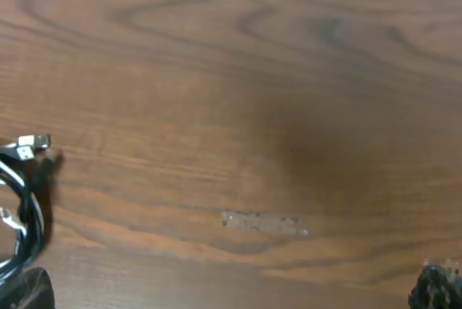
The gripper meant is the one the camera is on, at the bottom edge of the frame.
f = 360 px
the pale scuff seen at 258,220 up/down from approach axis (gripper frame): 10.7 cm down
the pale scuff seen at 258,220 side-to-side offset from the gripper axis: 2.7 cm right
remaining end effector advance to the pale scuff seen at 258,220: 21.5 cm
